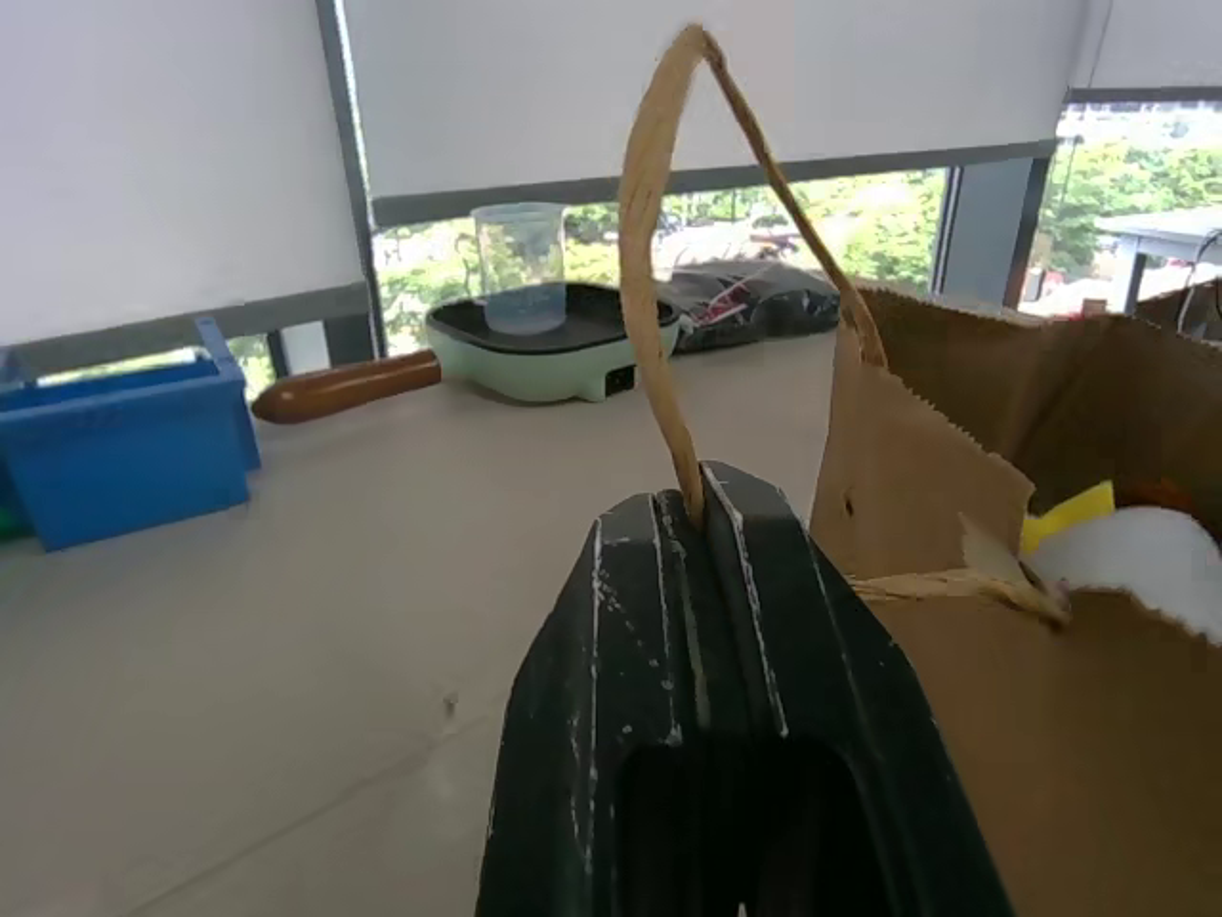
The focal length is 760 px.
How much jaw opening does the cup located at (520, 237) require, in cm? Looks like 6.5 centimetres.
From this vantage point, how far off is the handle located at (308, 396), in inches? The handle located at (308, 396) sits about 20.2 inches away.
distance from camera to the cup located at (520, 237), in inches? The cup located at (520, 237) sits about 23.0 inches away.
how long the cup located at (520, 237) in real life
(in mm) It comes to about 99 millimetres.
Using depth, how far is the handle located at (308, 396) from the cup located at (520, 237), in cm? Around 20.1 centimetres, point to point.
